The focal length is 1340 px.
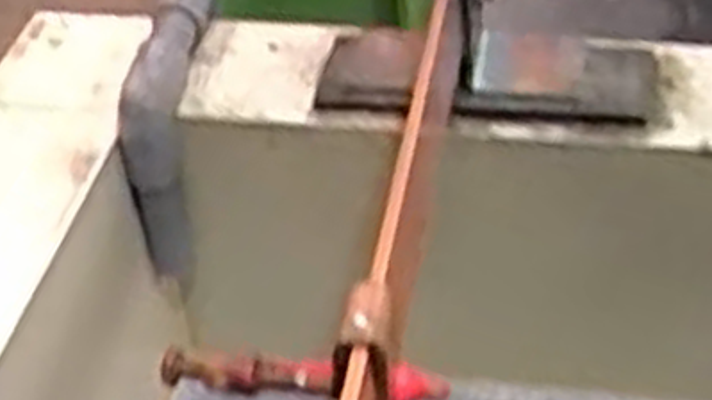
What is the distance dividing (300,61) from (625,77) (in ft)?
0.681

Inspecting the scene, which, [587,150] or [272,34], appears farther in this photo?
[272,34]

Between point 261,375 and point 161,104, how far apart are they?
311 millimetres

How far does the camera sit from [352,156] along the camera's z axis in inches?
31.21

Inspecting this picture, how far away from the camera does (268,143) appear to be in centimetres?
81.5

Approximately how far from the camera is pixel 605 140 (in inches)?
30.88

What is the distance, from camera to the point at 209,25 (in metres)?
0.885

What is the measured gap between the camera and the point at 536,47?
85.5 cm

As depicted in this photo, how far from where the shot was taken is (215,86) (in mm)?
863

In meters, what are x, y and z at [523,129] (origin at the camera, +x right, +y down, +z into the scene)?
(0.100, -0.042, 0.797)

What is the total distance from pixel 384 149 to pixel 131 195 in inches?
6.85

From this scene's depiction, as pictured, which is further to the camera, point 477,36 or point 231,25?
point 231,25

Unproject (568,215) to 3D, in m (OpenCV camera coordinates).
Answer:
(0.133, 0.009, 0.834)

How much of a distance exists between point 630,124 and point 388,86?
0.485ft

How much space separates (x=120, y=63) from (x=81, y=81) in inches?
1.34

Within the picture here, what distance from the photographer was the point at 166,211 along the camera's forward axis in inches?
33.36

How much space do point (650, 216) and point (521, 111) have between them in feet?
0.342

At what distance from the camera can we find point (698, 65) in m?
0.850

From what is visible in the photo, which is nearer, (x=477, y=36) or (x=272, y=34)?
(x=477, y=36)

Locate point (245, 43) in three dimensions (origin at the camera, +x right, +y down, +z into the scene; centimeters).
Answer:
(-7.2, -10.2, 87.7)

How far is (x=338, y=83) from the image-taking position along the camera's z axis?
834mm
